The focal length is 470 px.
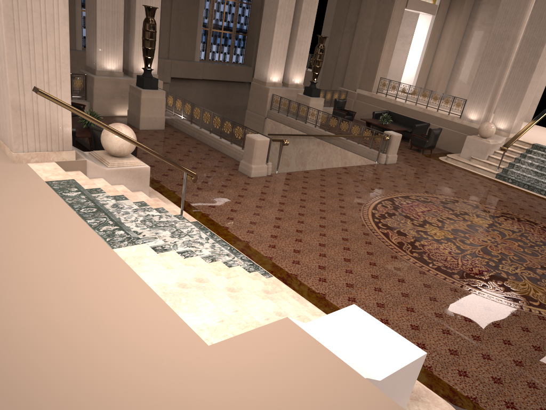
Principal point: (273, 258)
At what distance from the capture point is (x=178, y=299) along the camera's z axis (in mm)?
3751

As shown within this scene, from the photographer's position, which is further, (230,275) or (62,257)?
(230,275)

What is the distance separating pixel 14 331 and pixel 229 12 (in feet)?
72.7

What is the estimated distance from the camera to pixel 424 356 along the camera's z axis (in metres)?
3.95

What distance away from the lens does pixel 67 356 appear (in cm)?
297

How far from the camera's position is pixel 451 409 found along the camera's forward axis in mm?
4588

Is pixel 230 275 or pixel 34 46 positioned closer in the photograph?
pixel 230 275

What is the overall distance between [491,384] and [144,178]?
533cm

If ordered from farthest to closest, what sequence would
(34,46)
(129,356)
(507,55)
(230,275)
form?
(507,55), (34,46), (230,275), (129,356)

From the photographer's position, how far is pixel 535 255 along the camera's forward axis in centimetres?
875

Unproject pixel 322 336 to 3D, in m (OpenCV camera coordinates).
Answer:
(0.41, 0.64, 3.89)

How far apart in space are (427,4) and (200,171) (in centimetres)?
1498

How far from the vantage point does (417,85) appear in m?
21.4

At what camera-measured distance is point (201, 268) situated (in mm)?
4776

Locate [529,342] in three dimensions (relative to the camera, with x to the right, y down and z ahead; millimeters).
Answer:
(3247, 1057, 5953)

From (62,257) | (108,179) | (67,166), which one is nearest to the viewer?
(62,257)

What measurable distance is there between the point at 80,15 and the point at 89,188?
587 inches

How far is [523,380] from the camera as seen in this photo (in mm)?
5221

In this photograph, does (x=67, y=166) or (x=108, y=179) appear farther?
(x=108, y=179)

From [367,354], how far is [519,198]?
34.0 ft

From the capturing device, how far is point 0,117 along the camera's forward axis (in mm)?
5828

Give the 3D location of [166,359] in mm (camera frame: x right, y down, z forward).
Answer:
(-705, 662, 3111)

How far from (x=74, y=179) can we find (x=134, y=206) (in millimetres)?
746
